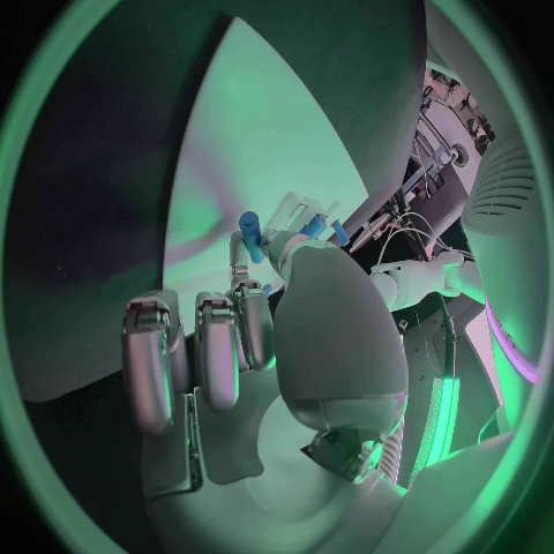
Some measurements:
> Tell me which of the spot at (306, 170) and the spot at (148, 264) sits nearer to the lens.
The spot at (148, 264)
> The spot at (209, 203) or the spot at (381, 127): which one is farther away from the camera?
The spot at (381, 127)
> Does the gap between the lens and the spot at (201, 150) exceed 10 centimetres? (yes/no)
No
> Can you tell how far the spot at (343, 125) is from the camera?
11 centimetres
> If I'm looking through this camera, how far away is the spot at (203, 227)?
11 centimetres
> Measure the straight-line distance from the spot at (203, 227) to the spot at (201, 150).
5 centimetres
